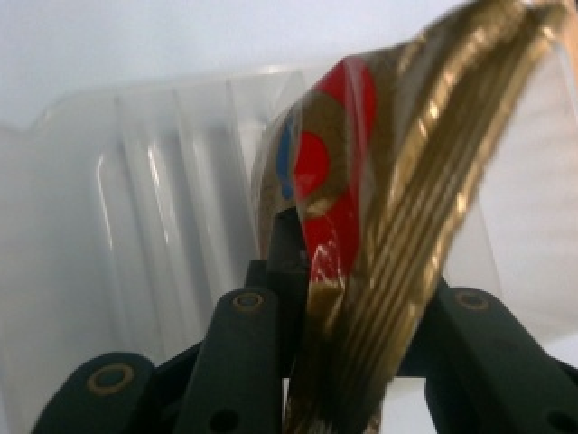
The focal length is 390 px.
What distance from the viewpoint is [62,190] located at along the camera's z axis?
0.213 meters

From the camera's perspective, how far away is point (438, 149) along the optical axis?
64 millimetres

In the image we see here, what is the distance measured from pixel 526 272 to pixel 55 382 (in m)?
0.272

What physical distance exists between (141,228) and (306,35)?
0.498 feet

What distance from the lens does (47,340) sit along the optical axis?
20.6 centimetres

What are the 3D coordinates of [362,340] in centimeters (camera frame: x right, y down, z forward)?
(1.3, 2.2, 6.9)

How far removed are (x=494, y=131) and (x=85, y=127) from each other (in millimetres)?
216

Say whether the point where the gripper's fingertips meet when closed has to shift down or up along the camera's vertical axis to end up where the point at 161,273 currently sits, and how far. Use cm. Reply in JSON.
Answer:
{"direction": "down", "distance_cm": 2.3}

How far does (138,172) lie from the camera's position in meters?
0.219

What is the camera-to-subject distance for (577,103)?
0.527 ft

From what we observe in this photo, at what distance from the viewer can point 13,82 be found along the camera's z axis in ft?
0.703

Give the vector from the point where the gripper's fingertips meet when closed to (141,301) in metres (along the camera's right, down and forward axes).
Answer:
(-0.093, 0.037, 0.104)

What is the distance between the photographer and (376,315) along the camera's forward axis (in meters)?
0.068

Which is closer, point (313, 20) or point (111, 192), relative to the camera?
point (111, 192)

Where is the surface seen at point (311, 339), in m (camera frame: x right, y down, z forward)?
(0.004, 0.024, 0.076)

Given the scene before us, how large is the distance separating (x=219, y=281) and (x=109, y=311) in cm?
6.0

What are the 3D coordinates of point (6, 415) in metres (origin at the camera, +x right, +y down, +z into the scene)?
(-0.143, 0.100, 0.201)

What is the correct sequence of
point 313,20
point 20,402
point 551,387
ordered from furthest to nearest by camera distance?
point 313,20 → point 20,402 → point 551,387

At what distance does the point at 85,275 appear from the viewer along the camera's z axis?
8.31 inches

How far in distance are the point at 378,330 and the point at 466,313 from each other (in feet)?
0.056

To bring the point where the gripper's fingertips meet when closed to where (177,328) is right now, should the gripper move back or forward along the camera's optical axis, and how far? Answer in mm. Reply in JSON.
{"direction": "forward", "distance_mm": 105}

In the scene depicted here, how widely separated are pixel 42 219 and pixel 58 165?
30mm

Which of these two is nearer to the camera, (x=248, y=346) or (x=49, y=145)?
(x=248, y=346)

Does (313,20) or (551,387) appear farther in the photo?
(313,20)

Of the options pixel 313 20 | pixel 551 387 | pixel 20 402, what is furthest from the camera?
pixel 313 20

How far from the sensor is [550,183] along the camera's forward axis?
18.4cm

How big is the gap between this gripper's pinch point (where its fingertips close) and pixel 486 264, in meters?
0.182
